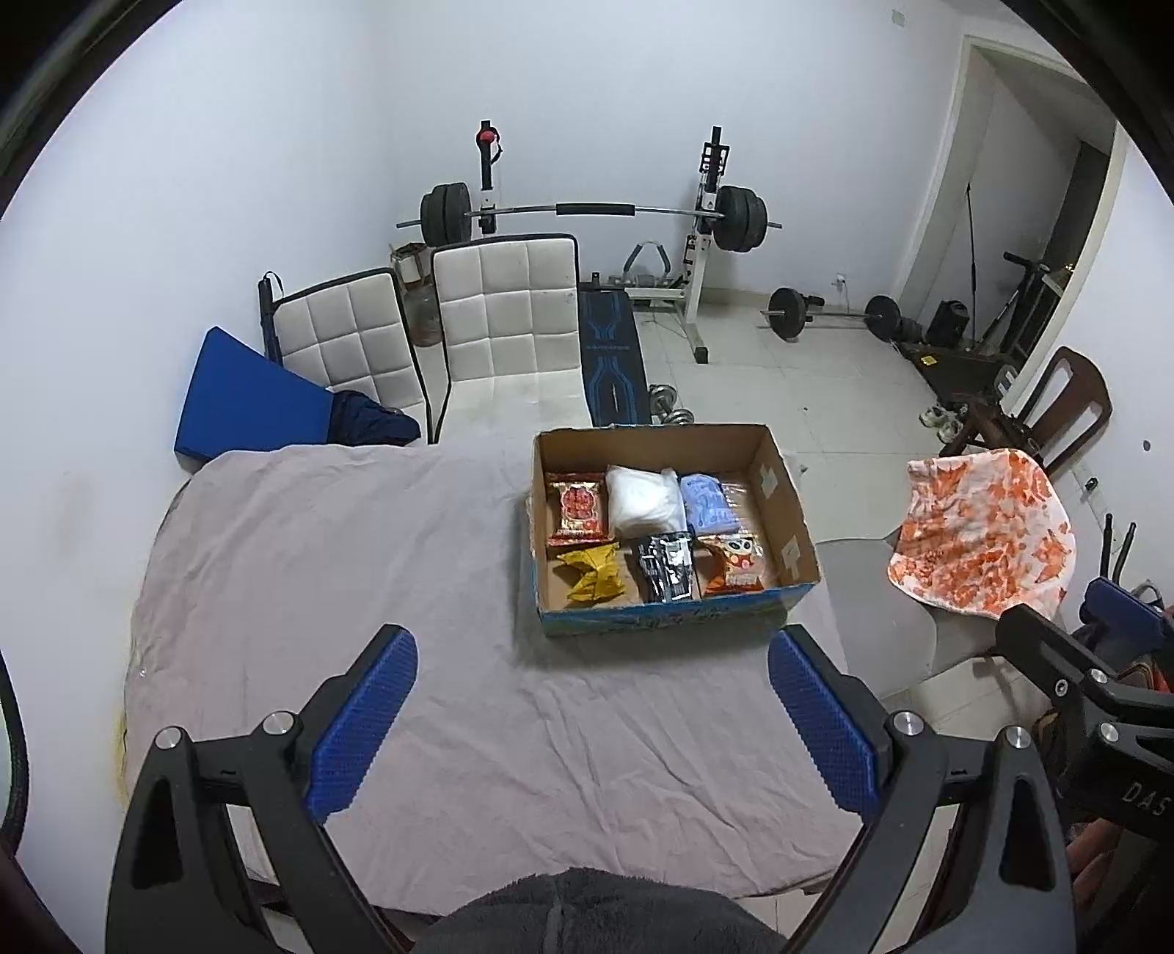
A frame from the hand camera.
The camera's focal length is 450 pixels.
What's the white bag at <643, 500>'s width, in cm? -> 10.3 cm
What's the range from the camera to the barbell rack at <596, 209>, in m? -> 1.645 m
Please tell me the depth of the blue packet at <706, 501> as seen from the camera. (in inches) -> 24.3 in
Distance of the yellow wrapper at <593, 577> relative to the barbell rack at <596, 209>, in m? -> 1.728 m
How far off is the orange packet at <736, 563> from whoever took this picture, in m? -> 0.553 m
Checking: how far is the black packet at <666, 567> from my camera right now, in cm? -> 57.4 cm
